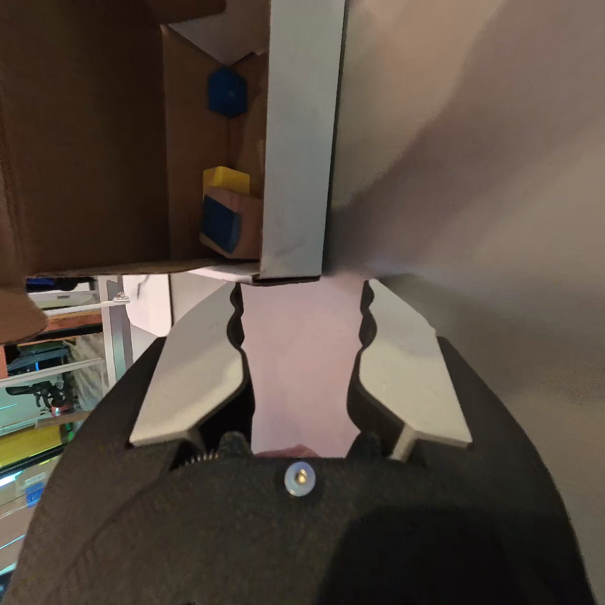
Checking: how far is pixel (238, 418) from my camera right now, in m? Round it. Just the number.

0.07

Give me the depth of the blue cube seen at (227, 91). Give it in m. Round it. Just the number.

0.17

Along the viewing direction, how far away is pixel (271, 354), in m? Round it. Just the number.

0.21

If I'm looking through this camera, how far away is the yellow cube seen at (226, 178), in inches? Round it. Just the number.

7

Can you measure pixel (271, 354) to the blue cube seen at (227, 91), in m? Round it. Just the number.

0.19

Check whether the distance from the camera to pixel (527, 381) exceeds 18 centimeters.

No.

